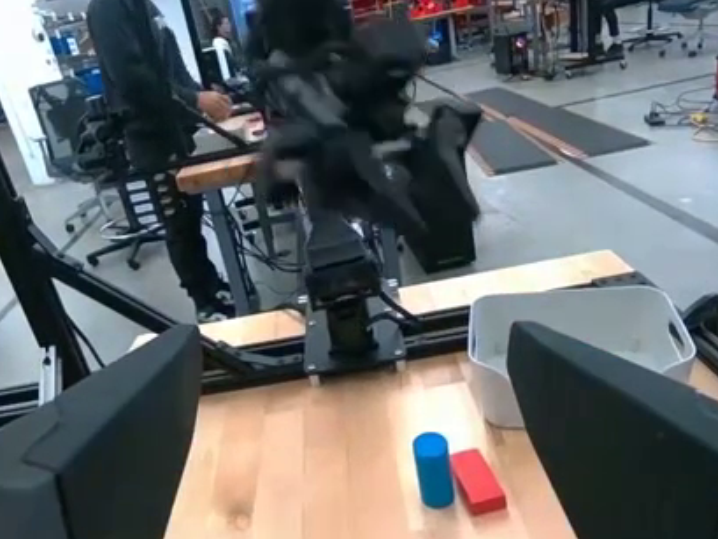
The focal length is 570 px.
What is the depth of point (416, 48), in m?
0.383
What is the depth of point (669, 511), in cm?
6.7
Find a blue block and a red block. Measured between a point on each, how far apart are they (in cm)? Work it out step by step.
Blue block: at (430, 446), depth ≈ 47.6 cm
Red block: at (478, 483), depth ≈ 48.5 cm
Difference in the image plane ≈ 5.6 cm
Depth difference = 48.5 − 47.6 = 0.9 cm
Distance = √(difference in the image plane² + depth difference²) = √(5.6² + 0.9²) = 5.7 cm
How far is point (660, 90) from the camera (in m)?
4.417
